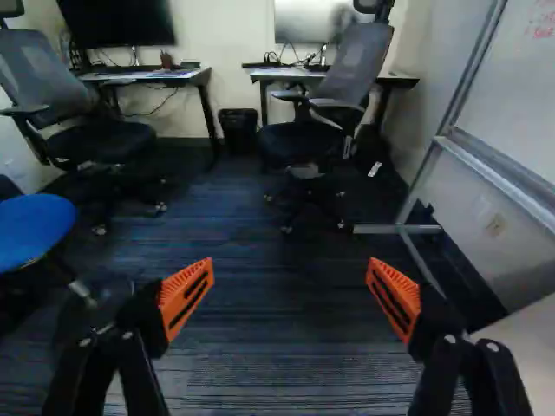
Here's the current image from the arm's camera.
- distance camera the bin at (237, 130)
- 2.01 metres
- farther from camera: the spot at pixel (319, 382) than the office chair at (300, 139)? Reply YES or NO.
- NO
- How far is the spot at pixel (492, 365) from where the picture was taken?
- 0.09 metres
